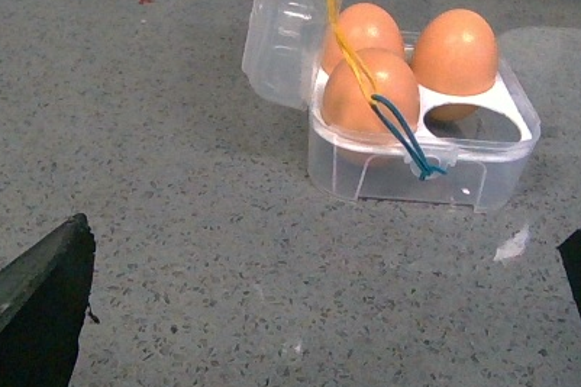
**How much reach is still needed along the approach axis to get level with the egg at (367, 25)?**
The egg at (367, 25): 17.9 centimetres.

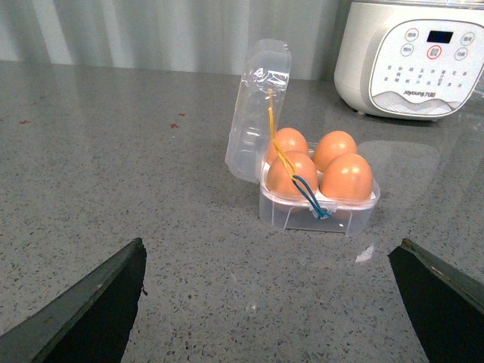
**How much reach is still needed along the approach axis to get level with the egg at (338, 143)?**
The egg at (338, 143): 18.1 centimetres.

